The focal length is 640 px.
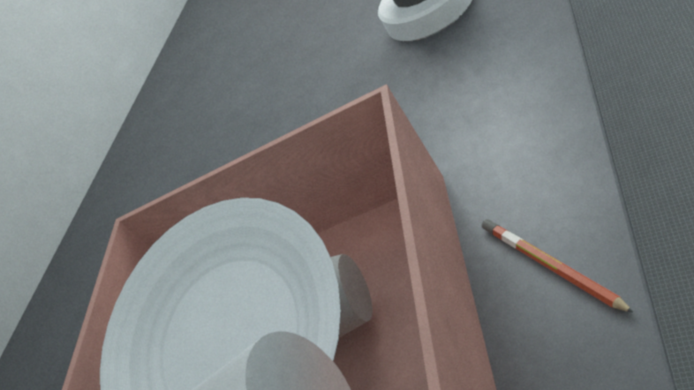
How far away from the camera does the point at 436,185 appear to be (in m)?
0.56

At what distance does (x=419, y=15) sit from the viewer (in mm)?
771

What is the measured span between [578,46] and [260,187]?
34.4cm

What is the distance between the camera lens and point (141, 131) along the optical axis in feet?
3.47

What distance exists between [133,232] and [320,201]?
7.48 inches

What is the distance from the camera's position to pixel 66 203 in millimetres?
969

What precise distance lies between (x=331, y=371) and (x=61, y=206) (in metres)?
0.74

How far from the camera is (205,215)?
19.88 inches

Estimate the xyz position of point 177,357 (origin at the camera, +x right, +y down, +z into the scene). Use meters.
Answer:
(-0.128, 0.123, 0.482)

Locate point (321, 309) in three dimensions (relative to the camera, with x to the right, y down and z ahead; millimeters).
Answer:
(-17, 77, 428)

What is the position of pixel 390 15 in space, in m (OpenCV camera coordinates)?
(0.055, -0.226, 0.804)

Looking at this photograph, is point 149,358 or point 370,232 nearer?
point 149,358

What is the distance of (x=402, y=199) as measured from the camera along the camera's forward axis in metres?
0.43

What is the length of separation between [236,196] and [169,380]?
19.3 cm

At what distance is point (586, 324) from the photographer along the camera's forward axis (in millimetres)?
440

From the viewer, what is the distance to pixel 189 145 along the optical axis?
3.062 feet

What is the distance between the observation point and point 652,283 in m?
1.12

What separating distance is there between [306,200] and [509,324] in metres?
0.23

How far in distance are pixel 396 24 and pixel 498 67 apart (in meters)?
0.17
